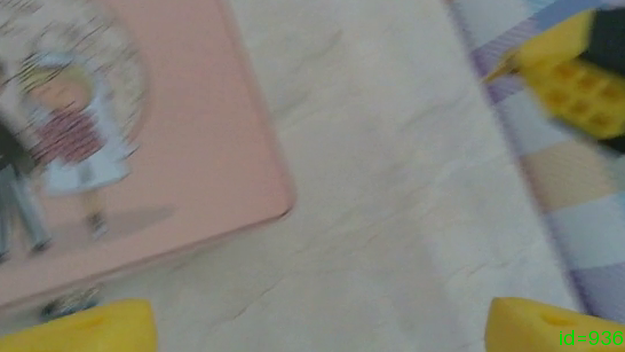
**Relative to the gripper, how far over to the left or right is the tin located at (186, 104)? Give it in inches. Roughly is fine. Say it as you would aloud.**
three inches left

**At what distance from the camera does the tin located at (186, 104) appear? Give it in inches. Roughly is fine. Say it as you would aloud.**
ten inches

